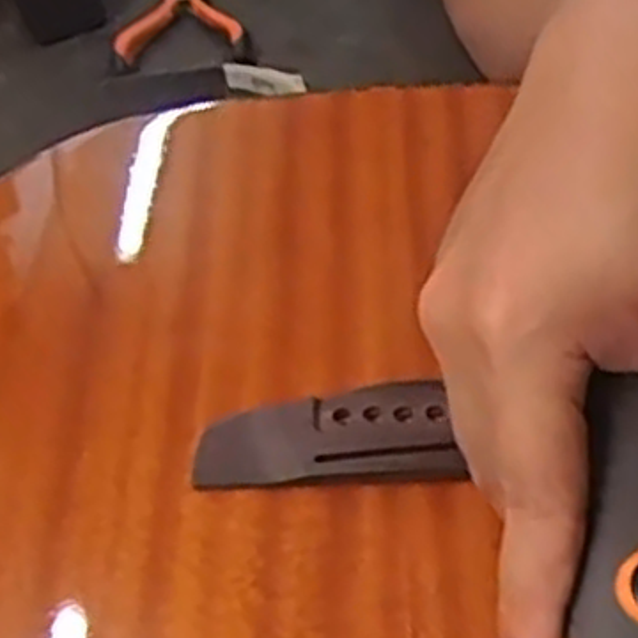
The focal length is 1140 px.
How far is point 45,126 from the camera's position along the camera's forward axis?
28.69 inches

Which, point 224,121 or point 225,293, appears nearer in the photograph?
point 225,293

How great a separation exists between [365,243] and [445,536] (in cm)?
14.0

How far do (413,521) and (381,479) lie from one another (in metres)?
0.019

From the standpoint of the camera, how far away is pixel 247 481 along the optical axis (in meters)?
0.387

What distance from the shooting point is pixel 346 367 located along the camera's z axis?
41.4 cm

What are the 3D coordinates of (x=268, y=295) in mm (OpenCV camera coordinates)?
(-19, -9, 448)

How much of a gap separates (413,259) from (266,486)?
4.67 inches

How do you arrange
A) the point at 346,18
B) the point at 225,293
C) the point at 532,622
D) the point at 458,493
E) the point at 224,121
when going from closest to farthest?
the point at 532,622 → the point at 458,493 → the point at 225,293 → the point at 224,121 → the point at 346,18

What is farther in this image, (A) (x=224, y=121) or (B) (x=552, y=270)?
(A) (x=224, y=121)

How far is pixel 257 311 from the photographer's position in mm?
442

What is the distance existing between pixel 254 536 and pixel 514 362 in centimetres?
14.9

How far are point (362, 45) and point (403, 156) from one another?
0.291 meters

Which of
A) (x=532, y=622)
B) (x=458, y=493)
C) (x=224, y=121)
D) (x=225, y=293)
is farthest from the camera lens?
(x=224, y=121)

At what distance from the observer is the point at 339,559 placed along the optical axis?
365 millimetres

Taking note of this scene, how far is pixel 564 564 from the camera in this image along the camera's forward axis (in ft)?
0.824

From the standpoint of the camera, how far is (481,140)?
1.626ft

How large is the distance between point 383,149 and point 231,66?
26.7 centimetres

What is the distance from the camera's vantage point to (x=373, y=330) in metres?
0.426

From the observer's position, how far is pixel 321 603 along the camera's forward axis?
356mm

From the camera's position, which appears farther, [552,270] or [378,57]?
[378,57]

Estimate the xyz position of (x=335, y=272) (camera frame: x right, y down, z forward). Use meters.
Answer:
(0.007, -0.018, 0.452)

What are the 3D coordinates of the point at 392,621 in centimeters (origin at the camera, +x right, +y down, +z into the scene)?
(2.3, 9.4, 34.8)
